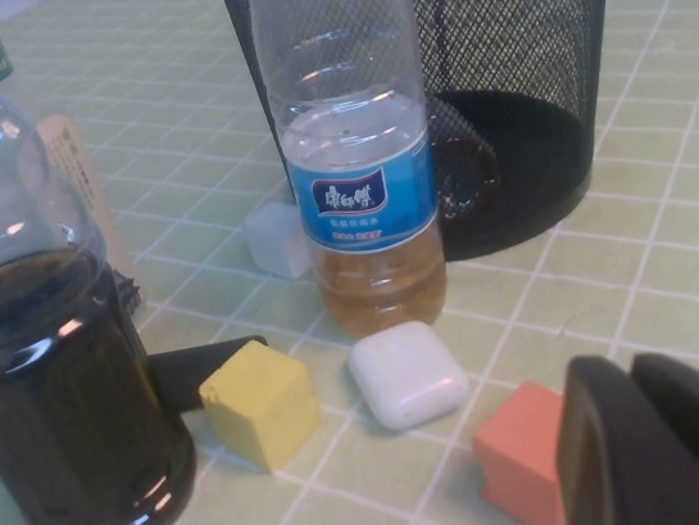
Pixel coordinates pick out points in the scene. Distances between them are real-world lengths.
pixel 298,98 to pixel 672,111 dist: 385 mm
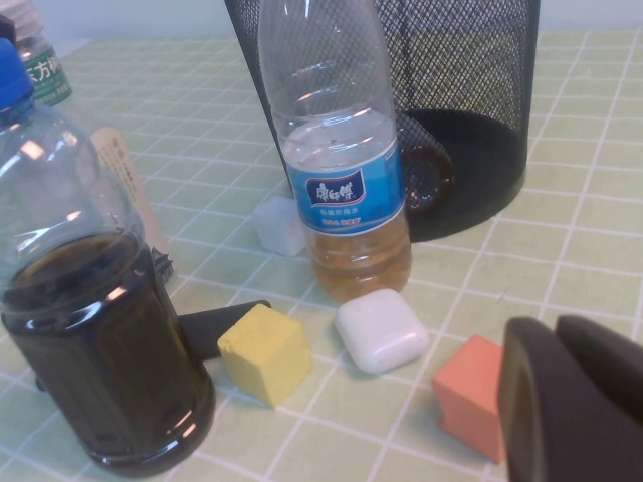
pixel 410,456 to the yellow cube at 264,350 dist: 103 mm
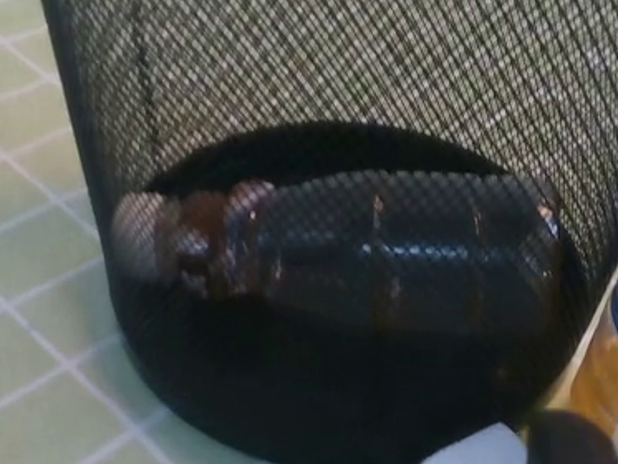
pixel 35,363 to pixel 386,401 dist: 131 mm
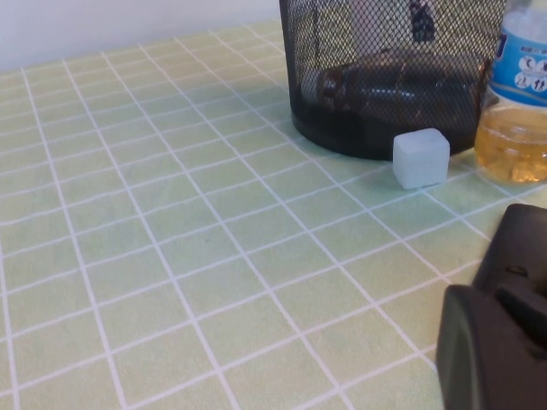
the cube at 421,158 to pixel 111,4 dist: 459 mm
